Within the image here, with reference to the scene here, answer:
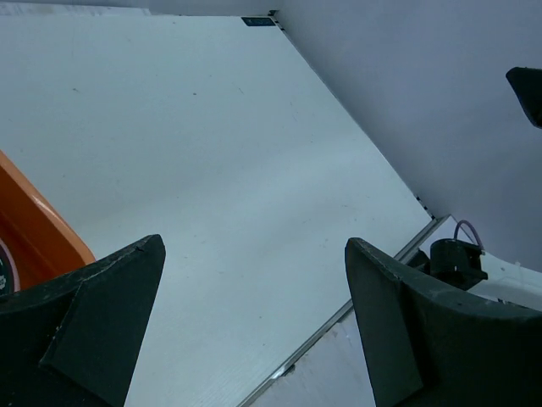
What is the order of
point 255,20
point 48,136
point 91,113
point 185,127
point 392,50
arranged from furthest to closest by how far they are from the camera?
point 255,20 > point 392,50 > point 185,127 > point 91,113 > point 48,136

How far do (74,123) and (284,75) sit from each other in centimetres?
49.4

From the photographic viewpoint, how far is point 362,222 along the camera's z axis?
0.69 m

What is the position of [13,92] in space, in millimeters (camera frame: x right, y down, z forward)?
(-367, -166, 481)

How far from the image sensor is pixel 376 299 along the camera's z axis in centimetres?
10.7

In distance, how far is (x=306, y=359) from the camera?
1.605ft

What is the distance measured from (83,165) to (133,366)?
0.43 meters

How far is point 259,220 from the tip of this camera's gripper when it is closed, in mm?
421

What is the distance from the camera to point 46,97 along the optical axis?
1.645ft

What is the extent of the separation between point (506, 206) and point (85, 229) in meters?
0.84

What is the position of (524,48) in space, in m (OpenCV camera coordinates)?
(0.490, -0.297, 0.621)

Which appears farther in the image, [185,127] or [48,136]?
[185,127]

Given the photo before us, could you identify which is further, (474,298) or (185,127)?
(185,127)

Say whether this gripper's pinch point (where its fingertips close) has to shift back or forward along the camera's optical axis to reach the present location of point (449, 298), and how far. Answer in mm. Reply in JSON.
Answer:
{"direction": "back", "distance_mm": 71}

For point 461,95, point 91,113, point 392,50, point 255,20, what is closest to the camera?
point 91,113

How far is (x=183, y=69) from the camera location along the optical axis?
66.3 centimetres

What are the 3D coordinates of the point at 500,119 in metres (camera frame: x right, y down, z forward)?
(0.494, -0.183, 0.687)

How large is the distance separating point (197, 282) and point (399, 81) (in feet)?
2.21

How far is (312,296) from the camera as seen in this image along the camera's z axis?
54.8 cm

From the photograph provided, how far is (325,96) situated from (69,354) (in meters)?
0.86

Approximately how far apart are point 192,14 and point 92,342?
0.87 metres

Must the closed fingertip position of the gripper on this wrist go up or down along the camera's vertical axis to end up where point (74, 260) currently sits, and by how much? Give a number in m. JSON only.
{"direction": "down", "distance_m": 0.029}

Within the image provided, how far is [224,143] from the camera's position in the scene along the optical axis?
619 millimetres

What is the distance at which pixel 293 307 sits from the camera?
0.52m

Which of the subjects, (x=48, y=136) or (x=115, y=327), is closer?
(x=115, y=327)

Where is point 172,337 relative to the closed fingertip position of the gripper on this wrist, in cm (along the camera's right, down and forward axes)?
(-11.3, 15.0, 27.5)

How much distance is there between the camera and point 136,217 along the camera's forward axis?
1.565 ft
